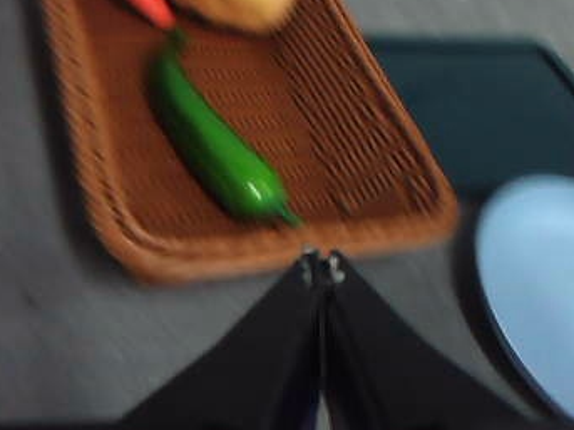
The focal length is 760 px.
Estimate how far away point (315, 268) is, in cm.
12.2
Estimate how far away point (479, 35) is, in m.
0.679
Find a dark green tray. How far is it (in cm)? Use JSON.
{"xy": [501, 109], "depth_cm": 60.6}
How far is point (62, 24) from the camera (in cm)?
39.6
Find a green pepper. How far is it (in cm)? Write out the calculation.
Position in the image: (226, 164)
Edge pixels: (184, 163), (231, 131)
Size in the image = sqrt((231 - 184)**2 + (163 - 131)**2) = 57 px
True size ~ 3.2 cm
Depth = focal length * true size / size in the image = 760 * 3.2 / 57 = 42.7 cm
